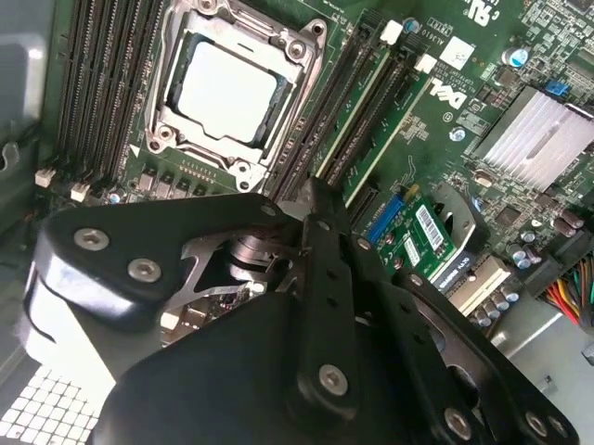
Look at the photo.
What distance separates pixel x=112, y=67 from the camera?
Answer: It's about 18.8 cm away.
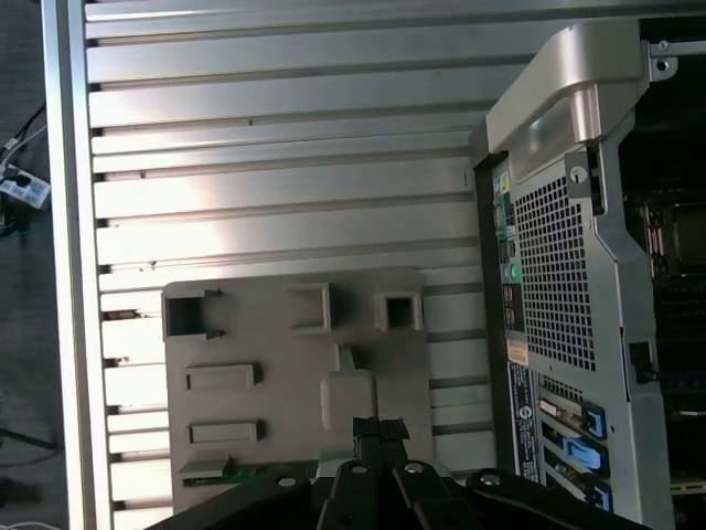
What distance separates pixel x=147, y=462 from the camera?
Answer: It's about 36.4 cm away.
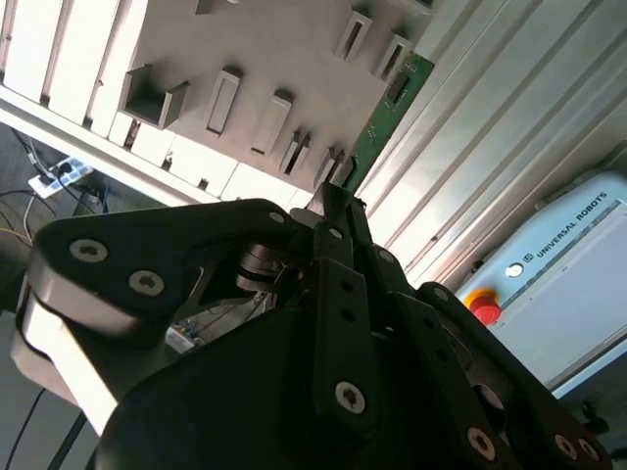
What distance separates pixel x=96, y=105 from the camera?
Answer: It's about 35.6 cm away.
